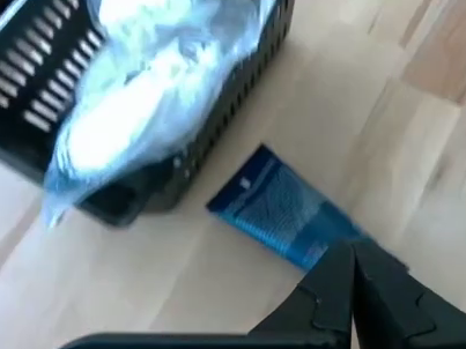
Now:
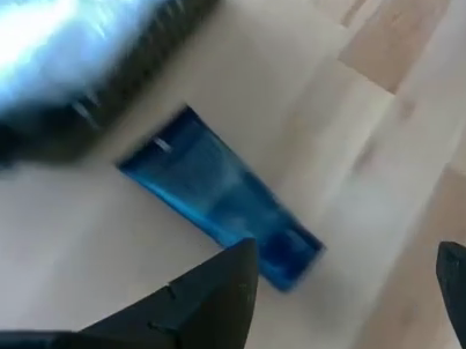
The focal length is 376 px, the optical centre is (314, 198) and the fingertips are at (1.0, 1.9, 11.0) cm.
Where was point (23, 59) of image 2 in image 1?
[134, 129]
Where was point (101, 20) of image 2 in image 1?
[190, 85]
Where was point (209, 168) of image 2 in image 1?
[289, 200]
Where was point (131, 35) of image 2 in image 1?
[214, 93]
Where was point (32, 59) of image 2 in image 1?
[141, 128]
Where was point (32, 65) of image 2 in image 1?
[141, 132]
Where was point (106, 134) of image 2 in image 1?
[195, 180]
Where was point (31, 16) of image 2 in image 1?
[136, 90]
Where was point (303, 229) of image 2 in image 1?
[385, 252]
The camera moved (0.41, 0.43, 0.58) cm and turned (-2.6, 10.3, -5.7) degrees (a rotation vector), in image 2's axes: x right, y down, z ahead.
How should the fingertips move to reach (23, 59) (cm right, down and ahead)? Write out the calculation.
Same point in image 1: (134, 129)
Lens distortion: small, but the shift is too small to rely on once the turn is undone
Depth ≈ 11.1 cm
Right of the camera = (x - centre x) · depth / focal length = (23 - 314) · 11.1 / 376 = -8.6 cm
Down from the camera = (y - centre y) · depth / focal length = (59 - 198) · 11.1 / 376 = -4.1 cm
Offset = (right, down, depth) - fingertips = (-8.6, -4.1, 11.1) - (1.0, 1.9, 11.0) = (-9.6, -6.0, 0.1) cm
If I closed now, would that point be between the fingertips? no
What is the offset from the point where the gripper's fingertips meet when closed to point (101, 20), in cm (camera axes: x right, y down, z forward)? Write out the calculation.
Same point in image 1: (190, 85)
Lens distortion: small
Corrected for the turn = (190, 85) rotated by (2.6, -10.3, 5.7) degrees = (121, 40)
Disparity in x = 121 - 101 = 20 px
Pixels from centre = 121 - 314 = -193 px
Depth = (focal length · move right - pixels from centre · move ahead) / disparity = (376 · 0.41 - (-193) · 0.58) / 20 = (154.16 - (-111.94)) / 20 = 266.1 / 20 = 13.3 cm
Right of the camera ≈ -7.7 cm
Down from the camera ≈ -6.4 cm
Offset = (right, down, depth) - fingertips = (-7.7, -6.4, 13.3) - (1.0, 1.9, 11.0) = (-8.7, -8.3, 2.3) cm
If I closed now, would that point be between the fingertips? no
